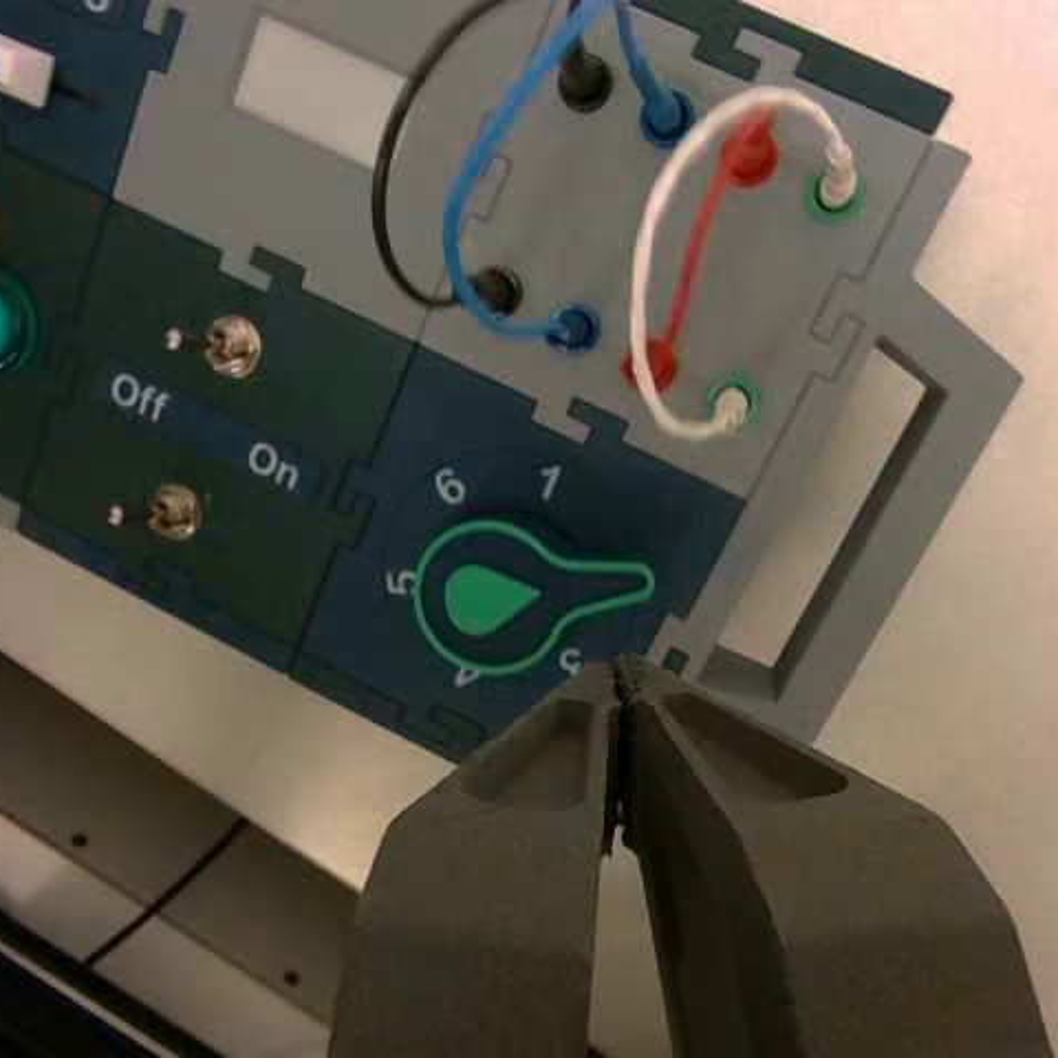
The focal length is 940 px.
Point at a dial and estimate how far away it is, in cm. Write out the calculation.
Location: (514, 596)
Edges: (504, 675), (546, 545)
Span in the image = √((546 − 504)² + (675 − 545)²) = 137 px
Real span ≈ 3.9 cm
Distance from the camera = focal length × real span ÷ span in the image = 940 × 3.9 ÷ 137 = 26.8 cm
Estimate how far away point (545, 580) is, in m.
0.252
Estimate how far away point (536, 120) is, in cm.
24.5
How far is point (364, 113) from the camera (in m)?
0.251
